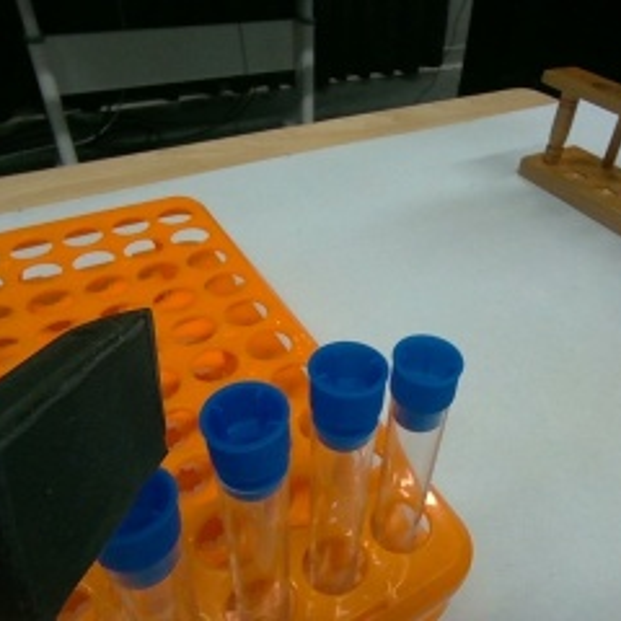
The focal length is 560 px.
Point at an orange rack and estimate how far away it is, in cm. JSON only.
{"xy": [27, 280], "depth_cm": 24.3}
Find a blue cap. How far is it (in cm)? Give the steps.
Location: (348, 366)
Edges: (348, 342), (348, 448)
Apparent size = 448 - 342 = 106 px
Physical size: about 2.2 cm
Depth = focal length * physical size / apparent size = 560 * 2.2 / 106 = 11.6 cm
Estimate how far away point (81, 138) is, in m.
1.803
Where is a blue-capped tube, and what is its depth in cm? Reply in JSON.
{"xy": [428, 363], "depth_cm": 13.1}
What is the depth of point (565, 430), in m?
0.265
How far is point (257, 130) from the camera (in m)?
2.020
